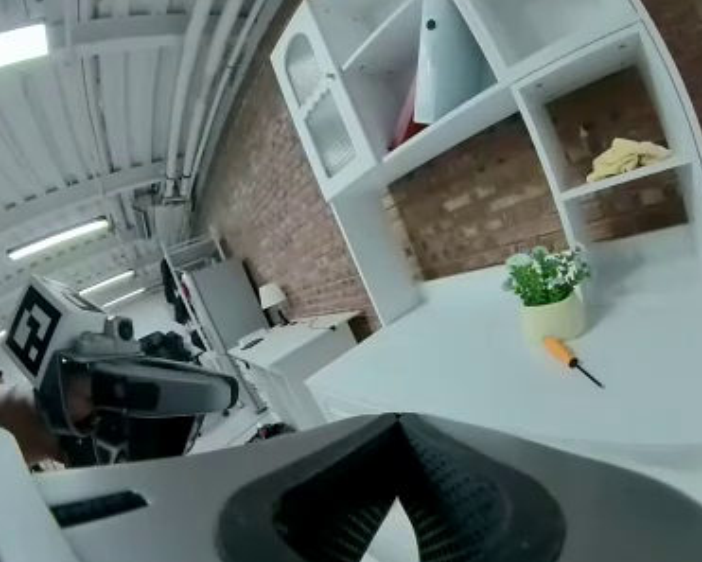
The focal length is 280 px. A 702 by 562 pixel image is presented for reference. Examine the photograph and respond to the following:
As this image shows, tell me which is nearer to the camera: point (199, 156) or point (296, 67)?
point (296, 67)

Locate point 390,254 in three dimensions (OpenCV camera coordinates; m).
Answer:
(0.156, -0.107, 1.127)

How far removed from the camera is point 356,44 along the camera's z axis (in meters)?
0.82

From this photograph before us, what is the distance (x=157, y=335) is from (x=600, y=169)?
4192 millimetres

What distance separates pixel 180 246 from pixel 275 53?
2752 millimetres

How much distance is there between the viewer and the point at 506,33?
1.712 ft

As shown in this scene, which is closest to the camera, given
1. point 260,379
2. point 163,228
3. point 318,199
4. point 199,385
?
point 199,385

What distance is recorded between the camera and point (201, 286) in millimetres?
2623

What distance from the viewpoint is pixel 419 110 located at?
2.049 ft

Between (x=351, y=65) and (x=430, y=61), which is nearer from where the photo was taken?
(x=430, y=61)

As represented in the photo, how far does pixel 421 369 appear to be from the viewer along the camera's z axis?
625 mm

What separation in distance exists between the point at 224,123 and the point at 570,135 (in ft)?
8.39

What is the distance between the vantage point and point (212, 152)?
2626 millimetres

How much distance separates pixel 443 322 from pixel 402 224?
21.16 inches

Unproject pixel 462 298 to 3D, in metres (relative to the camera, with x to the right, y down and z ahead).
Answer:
(0.397, 0.062, 0.965)

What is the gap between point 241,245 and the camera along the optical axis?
9.248 feet

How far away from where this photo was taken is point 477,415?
39.5cm

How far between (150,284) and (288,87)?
503.7 cm

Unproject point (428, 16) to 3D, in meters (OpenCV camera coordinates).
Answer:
(0.153, -0.614, 0.497)

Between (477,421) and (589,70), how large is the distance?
73.8 cm

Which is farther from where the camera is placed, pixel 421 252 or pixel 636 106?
pixel 421 252

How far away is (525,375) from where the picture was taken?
41.7cm

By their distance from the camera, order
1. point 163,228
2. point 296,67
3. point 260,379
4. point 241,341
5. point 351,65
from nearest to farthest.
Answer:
point 351,65
point 296,67
point 260,379
point 241,341
point 163,228
